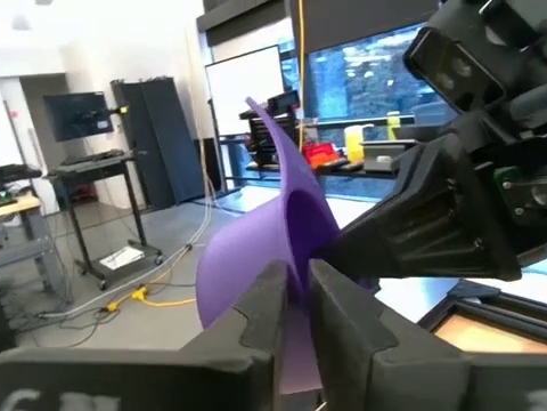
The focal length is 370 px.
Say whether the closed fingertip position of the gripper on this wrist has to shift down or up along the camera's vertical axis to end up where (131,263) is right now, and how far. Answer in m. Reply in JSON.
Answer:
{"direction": "down", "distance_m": 0.416}

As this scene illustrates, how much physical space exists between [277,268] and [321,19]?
8.945ft

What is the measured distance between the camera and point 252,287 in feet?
0.278

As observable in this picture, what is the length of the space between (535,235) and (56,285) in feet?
9.784

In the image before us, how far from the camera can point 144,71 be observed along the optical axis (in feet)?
12.884

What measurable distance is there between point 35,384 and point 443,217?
0.439 ft

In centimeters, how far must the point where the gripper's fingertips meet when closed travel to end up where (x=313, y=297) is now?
1.8

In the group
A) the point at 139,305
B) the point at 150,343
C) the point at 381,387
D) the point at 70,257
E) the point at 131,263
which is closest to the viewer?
the point at 381,387

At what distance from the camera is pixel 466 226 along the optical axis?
13.6 cm

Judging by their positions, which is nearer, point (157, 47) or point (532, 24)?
point (532, 24)

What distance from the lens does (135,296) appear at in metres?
2.404

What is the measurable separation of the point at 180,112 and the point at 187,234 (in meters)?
1.402

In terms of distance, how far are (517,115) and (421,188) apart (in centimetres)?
4.6

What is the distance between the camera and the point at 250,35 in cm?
335.2

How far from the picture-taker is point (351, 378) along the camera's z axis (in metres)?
0.068

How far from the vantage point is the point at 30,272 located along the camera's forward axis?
2897 millimetres

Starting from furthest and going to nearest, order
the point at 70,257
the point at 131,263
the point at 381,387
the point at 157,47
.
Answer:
the point at 157,47 → the point at 70,257 → the point at 131,263 → the point at 381,387

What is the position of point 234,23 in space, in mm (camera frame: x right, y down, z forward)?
(-367, -1681, 3405)

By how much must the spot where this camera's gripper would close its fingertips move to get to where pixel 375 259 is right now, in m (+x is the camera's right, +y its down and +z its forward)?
(0.033, 0.000, 0.031)

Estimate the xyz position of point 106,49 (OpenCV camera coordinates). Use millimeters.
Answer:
(-1847, -1718, 3998)

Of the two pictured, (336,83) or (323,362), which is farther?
(336,83)

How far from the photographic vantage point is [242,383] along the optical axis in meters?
0.036

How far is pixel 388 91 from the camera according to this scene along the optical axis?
9.576 feet

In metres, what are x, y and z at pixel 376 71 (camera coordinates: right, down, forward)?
(0.806, -1.050, 2.929)

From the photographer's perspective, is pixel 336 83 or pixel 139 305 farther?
pixel 336 83

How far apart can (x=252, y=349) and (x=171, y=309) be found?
2.312m

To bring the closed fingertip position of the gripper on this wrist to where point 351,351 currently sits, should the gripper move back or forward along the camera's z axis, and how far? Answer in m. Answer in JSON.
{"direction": "back", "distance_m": 0.042}
